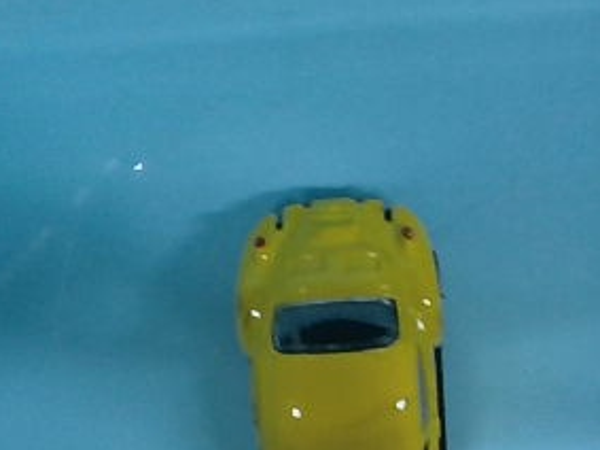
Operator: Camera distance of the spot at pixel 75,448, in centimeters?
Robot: 27.4 cm
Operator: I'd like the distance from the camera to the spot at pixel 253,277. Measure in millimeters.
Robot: 235 mm
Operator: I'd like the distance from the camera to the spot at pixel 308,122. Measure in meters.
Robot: 0.242 m
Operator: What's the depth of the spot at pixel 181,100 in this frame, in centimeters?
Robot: 24.3 cm
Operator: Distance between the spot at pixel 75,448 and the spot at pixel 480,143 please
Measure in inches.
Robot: 5.4 in
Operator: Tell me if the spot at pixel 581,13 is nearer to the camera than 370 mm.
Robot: yes
